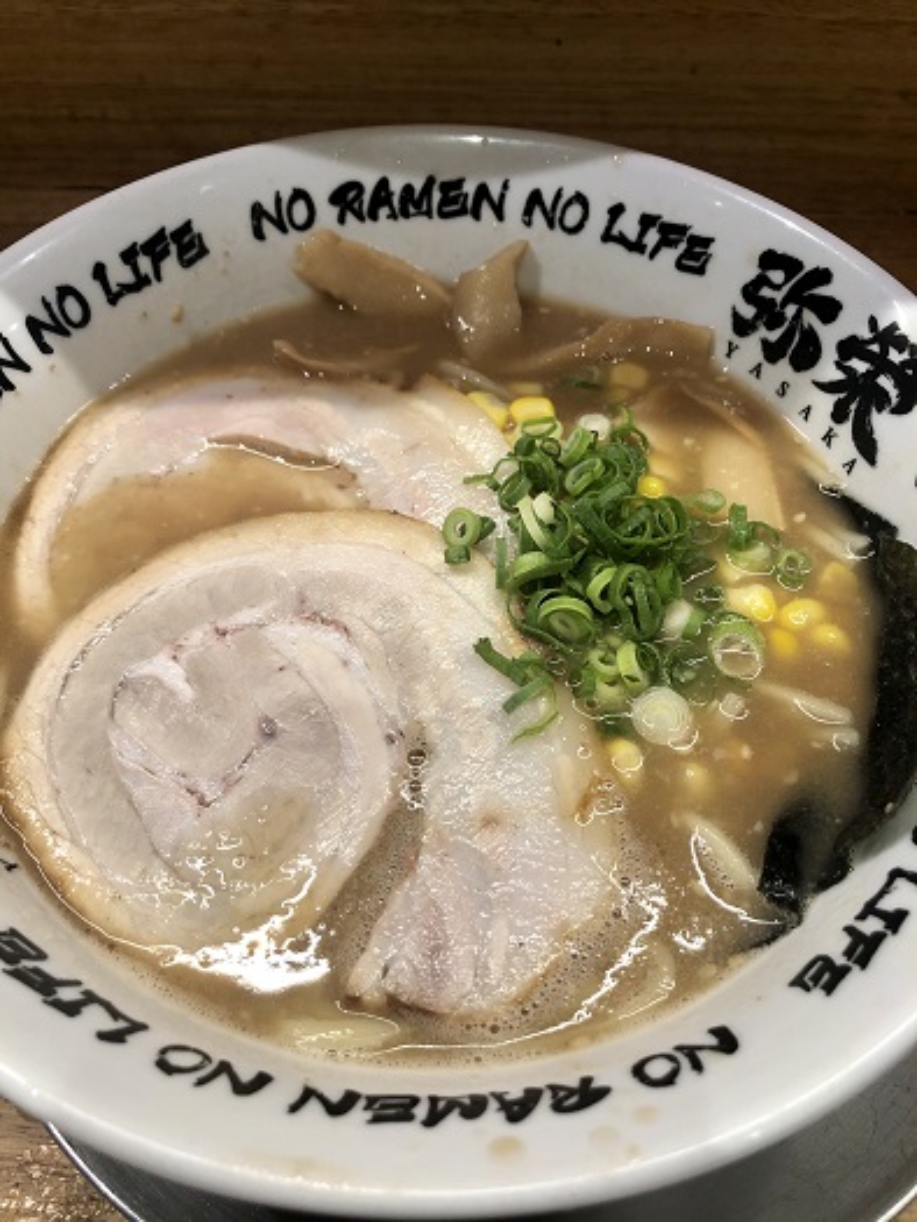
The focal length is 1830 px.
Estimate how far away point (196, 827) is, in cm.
32.5
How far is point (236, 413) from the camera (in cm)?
39.2
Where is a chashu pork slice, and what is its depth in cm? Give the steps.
Pixel: (254, 420)
Opposite edges: (31, 499), (487, 420)
Size in the image = √((487 − 31)² + (499 − 420)²) = 463 px
Actual size ≈ 9.8 cm
Depth = focal length × actual size / size in the image = 1830 × 9.8 / 463 = 38.7 cm
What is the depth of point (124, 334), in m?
0.390
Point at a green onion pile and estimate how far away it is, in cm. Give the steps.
Pixel: (615, 576)
Opposite edges: (489, 473), (745, 683)
Size in the image = √((745 − 489)² + (683 − 473)²) = 331 px
Actual size ≈ 6.4 cm
Depth = focal length × actual size / size in the image = 1830 × 6.4 / 331 = 35.4 cm
